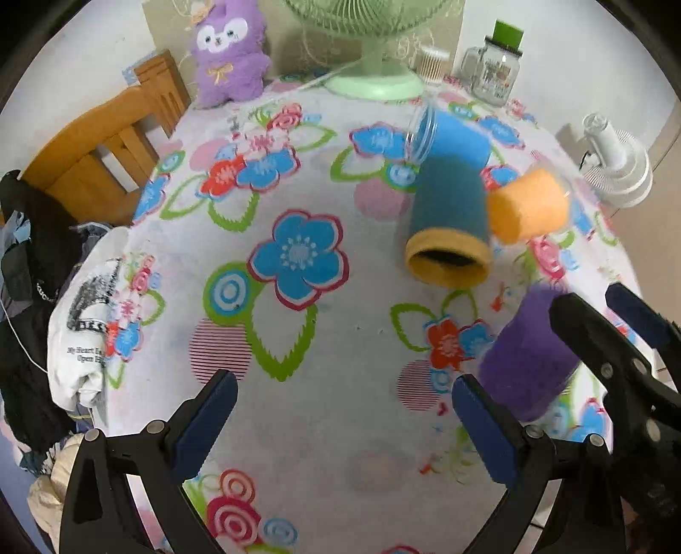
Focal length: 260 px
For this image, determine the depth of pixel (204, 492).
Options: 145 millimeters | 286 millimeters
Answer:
145 millimeters
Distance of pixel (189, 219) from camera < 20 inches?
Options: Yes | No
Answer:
Yes
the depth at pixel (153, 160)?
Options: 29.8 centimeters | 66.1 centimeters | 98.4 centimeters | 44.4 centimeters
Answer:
44.4 centimeters
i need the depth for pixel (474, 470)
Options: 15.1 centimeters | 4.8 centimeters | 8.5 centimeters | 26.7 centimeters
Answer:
15.1 centimeters
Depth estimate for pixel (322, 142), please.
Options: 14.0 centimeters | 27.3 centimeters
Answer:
27.3 centimeters
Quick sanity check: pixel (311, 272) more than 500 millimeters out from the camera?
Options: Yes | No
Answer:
No
